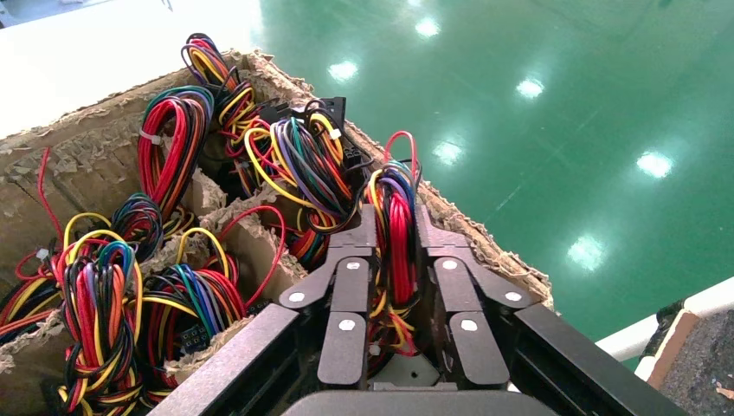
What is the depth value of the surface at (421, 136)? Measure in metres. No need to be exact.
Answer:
1.5
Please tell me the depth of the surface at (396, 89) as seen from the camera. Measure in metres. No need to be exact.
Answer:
1.7
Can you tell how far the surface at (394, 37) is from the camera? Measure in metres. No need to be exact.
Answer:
1.9
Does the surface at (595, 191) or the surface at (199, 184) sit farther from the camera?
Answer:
surface at (595, 191)
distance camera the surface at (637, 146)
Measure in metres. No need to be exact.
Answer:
1.6
